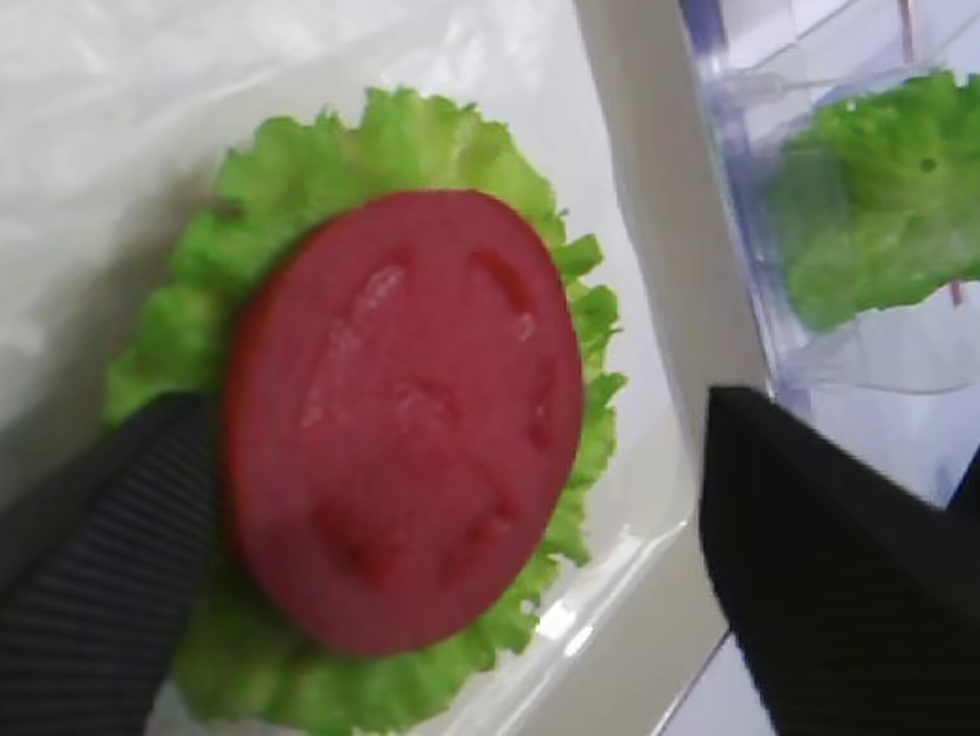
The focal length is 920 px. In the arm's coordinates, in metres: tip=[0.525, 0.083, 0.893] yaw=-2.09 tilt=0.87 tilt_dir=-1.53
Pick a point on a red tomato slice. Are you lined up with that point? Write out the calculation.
Red tomato slice: pixel (405, 373)
Going straight down, the gripper lands at: (307, 427)
Gap right in the picture: about 0.020 m
Gap up in the picture: about 0.007 m
Picture right, in the arm's axes = (cos(yaw), sin(yaw)) = (cos(-2.09), sin(-2.09)) = (-0.496, -0.868)
Picture up, in the arm's axes = (-sin(yaw), cos(yaw)) = (0.868, -0.496)
Move = gap right * picture right + gap up * picture up = 0.020 * (-0.496, -0.868) + 0.007 * (0.868, -0.496) = (-0.004, -0.021) m
Target = tip + move = (0.525, 0.083) + (-0.004, -0.021) = (0.521, 0.062) m
Length of the move = sqrt((-0.004)^2 + (-0.021)^2) = 0.021 m
Lined up (within 0.02 m)? 0.021 >= 0.02, so no
